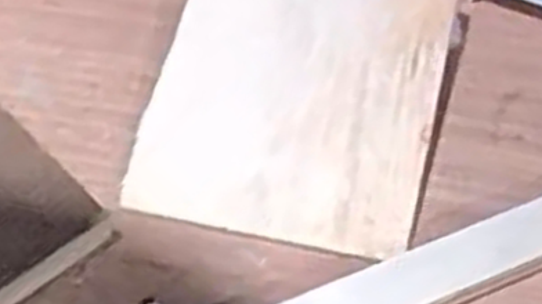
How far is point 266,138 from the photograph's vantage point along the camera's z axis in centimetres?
50.5

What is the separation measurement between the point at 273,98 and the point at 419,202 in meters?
0.084

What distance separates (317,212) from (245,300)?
0.054 meters

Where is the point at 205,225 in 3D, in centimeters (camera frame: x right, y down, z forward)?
(-3.0, 3.4, 49.0)

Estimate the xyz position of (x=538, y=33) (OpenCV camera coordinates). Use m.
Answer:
(0.140, -0.062, 0.566)

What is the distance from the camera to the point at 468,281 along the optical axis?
477 millimetres

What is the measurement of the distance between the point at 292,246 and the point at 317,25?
109 mm

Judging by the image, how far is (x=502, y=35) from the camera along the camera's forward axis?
0.561m

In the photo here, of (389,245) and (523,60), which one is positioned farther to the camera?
(523,60)

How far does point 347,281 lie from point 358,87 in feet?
0.307

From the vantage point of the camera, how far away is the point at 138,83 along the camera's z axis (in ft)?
1.771

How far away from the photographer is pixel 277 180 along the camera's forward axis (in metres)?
0.495

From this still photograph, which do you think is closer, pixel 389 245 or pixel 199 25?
pixel 389 245

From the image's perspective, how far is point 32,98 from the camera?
54.1cm

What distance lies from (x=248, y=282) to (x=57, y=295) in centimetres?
8.3

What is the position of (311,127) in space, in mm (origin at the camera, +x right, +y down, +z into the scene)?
(19, -11, 502)

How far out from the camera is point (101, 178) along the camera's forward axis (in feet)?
1.654

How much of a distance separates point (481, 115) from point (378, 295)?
116 mm

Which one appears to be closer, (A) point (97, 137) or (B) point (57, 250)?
(B) point (57, 250)

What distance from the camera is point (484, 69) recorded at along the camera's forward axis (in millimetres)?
547

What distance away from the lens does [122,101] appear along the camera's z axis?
534 millimetres
